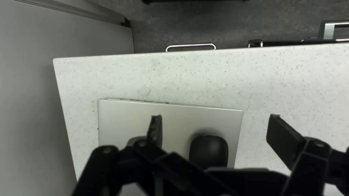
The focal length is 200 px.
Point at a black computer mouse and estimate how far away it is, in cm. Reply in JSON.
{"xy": [209, 150], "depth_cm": 31.1}
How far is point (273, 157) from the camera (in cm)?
35.6
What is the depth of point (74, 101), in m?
0.365
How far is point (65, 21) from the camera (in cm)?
64.8
